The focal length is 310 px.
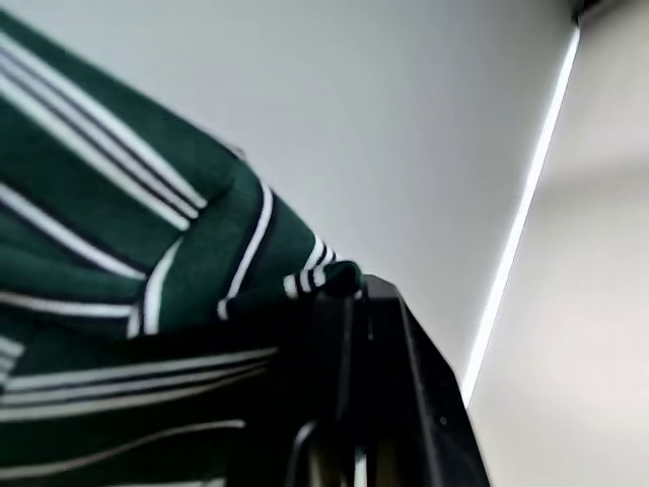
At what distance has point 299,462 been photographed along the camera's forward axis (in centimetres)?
5.2

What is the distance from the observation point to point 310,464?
0.054 m

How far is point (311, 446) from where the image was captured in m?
0.053

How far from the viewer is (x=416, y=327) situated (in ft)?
0.240
